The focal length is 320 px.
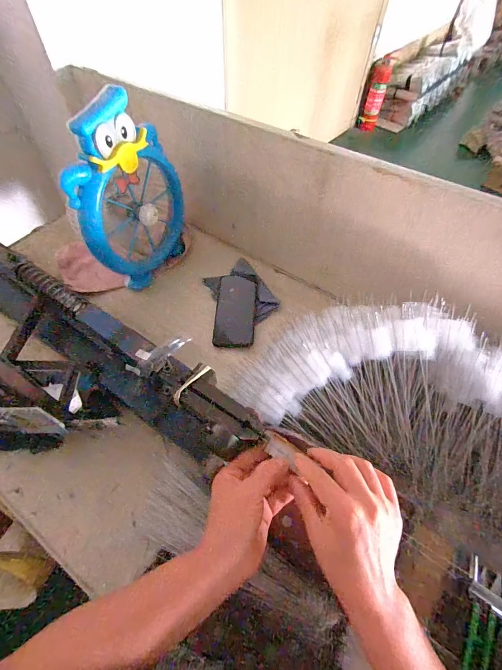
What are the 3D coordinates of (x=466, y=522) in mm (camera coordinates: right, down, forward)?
(291, 252, 431)

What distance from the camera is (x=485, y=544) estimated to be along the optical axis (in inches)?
16.53

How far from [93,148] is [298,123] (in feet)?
6.807

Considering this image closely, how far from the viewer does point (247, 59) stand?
144.6cm

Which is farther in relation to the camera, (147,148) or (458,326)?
(147,148)

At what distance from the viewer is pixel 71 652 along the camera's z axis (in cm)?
25.2

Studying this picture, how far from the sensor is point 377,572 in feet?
0.847

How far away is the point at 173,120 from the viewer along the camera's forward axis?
1.919ft

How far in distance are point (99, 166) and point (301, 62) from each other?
188.1 centimetres

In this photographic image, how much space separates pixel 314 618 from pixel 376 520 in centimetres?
20.5

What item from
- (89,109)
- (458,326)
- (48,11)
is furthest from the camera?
(48,11)

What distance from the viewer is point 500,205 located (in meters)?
0.406

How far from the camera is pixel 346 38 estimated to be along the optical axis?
194.1cm

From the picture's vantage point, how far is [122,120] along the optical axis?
1.632 ft

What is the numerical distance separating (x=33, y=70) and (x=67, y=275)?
64.6cm

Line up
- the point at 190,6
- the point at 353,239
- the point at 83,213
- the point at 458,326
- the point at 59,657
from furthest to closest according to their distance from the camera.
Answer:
the point at 190,6 > the point at 353,239 > the point at 83,213 > the point at 458,326 > the point at 59,657

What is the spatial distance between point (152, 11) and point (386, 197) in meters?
1.021

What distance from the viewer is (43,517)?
455mm

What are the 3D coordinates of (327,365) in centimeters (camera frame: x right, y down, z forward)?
(10.1, 4.1, 42.6)

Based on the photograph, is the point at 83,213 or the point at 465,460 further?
the point at 83,213

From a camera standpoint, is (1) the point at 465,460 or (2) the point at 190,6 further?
(2) the point at 190,6

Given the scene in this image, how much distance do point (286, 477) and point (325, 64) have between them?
8.078ft

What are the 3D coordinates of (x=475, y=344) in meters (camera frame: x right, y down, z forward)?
(0.293, 0.012, 0.418)
